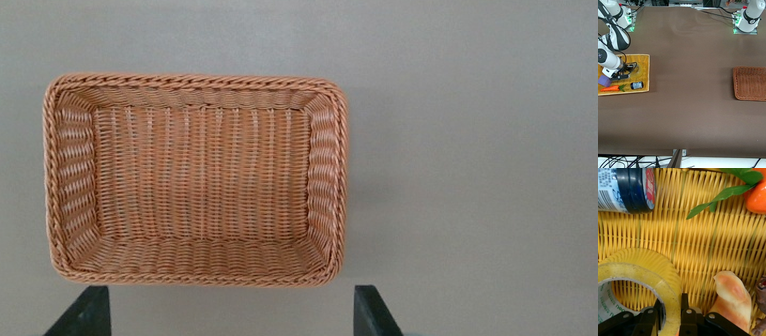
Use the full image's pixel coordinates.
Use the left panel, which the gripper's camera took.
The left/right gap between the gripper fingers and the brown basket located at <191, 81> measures 6.4 cm to the left.
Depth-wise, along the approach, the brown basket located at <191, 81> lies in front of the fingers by 30.4 cm.
